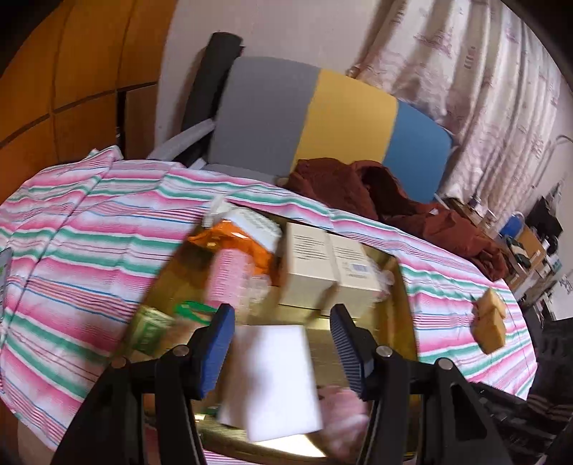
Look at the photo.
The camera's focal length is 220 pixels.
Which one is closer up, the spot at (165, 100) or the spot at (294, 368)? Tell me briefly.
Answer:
The nearer one is the spot at (294, 368).
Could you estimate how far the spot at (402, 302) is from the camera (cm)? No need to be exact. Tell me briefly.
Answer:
About 24 cm.
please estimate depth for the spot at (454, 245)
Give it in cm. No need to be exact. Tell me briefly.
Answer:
Looks like 52 cm.
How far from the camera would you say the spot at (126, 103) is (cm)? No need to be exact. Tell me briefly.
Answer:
I'd say 66 cm.
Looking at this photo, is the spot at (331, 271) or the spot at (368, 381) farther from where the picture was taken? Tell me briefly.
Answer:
The spot at (331, 271), it's more distant.
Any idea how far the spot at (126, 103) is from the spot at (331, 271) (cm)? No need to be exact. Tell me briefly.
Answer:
Looks like 114 cm.
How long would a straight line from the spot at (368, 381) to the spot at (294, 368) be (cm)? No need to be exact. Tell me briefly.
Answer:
I'd say 11 cm.
